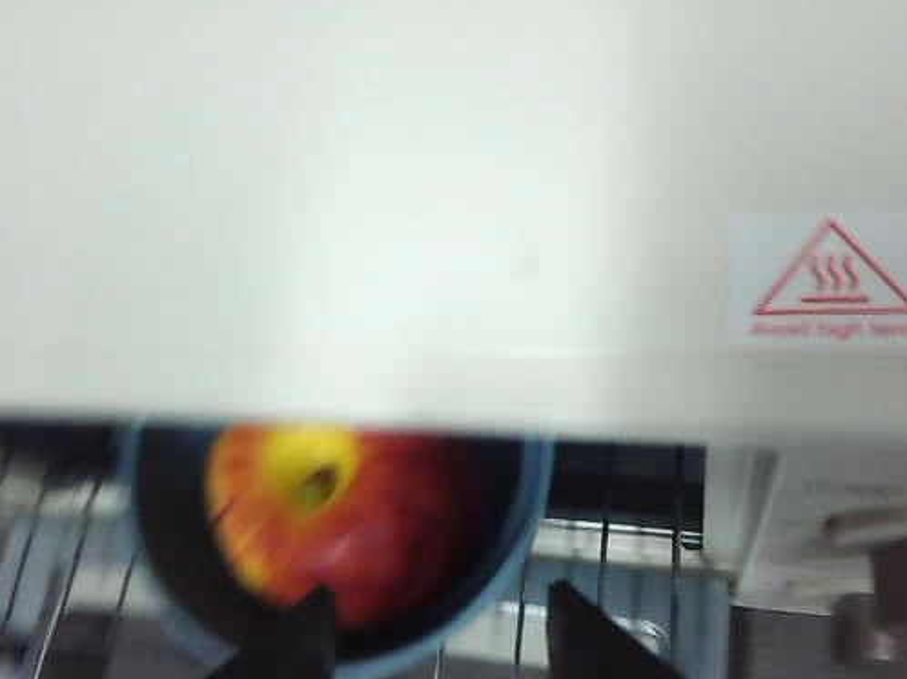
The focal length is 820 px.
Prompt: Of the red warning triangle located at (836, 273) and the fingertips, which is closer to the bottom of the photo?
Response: The fingertips.

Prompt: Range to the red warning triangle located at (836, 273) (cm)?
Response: 11.3 cm.

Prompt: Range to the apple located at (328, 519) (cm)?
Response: 21.3 cm.

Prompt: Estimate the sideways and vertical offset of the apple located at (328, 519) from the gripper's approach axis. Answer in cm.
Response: Left: 2.9 cm and down: 3.1 cm.

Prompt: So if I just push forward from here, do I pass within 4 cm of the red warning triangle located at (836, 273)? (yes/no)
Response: No.

